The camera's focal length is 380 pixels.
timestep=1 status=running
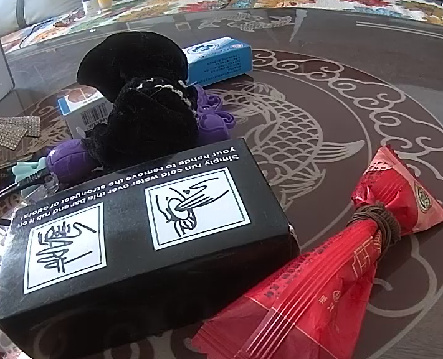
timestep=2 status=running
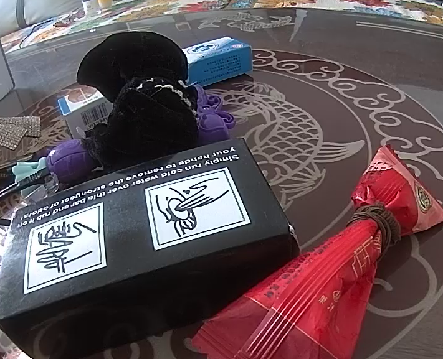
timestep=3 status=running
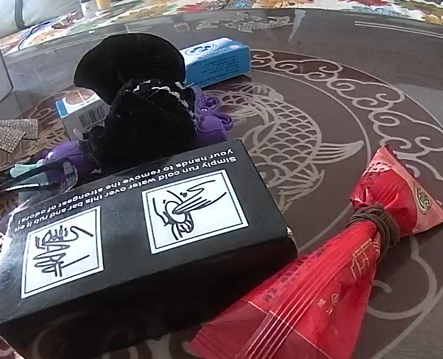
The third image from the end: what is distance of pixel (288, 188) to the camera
179 mm

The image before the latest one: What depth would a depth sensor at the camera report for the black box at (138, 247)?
116 mm

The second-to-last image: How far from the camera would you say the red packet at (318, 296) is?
98 mm

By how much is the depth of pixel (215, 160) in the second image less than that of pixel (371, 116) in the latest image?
82 mm

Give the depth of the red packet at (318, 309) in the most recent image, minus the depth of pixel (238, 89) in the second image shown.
-179 mm

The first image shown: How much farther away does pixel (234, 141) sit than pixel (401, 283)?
26 mm

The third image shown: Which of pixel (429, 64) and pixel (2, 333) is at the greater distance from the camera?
pixel (429, 64)

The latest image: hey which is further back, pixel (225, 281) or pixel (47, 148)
pixel (47, 148)

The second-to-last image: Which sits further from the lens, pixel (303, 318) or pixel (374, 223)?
pixel (374, 223)

